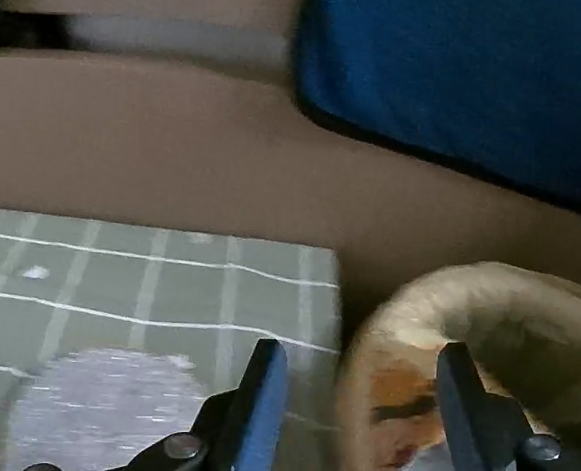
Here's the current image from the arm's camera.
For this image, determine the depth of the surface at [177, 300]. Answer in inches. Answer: approx. 11.0 in
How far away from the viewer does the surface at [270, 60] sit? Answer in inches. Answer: approx. 10.2 in
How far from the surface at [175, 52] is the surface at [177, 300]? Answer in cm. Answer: approx. 14.1 cm
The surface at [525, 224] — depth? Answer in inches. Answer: approx. 13.2 in
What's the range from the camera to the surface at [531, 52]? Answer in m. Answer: approx. 0.240 m
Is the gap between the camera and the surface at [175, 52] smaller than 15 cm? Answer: no
